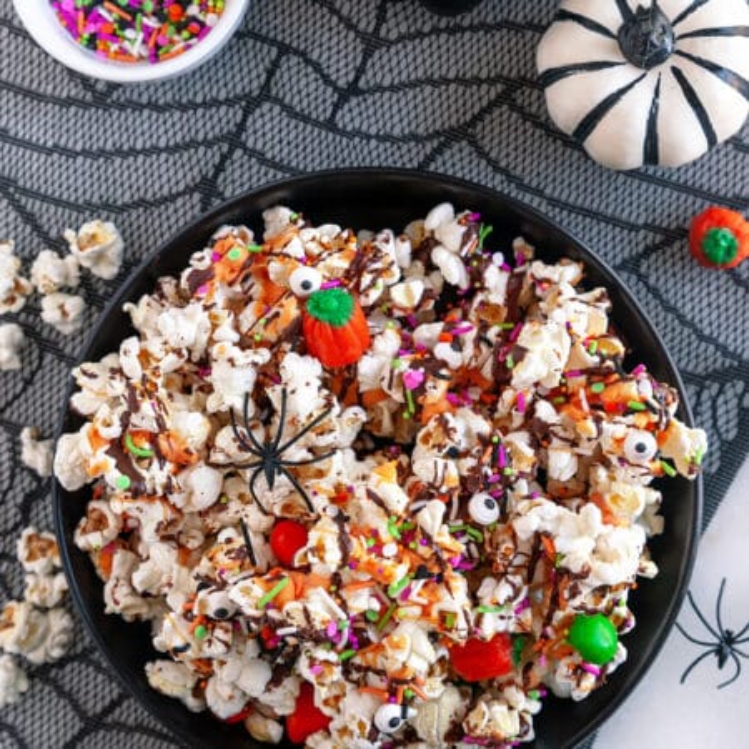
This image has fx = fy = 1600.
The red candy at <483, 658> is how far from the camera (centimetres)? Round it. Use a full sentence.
The range from the camera to the red candy at <483, 658> is 50 cm.
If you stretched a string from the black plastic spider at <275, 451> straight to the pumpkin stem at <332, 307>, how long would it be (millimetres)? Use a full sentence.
Measured in 3D, the distance from the black plastic spider at <275, 451> to the pumpkin stem at <332, 307> is 48 mm.
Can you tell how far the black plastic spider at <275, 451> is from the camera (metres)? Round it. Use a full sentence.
Relative to the camera, the black plastic spider at <275, 451> sits at a depth of 0.49 m.
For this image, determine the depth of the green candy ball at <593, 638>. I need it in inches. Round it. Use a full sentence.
In this image, the depth of the green candy ball at <593, 638> is roughly 19 in.
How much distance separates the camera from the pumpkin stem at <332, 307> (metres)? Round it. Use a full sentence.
The pumpkin stem at <332, 307> has a depth from the camera of 0.49 m.
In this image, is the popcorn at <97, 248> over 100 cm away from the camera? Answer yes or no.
No.
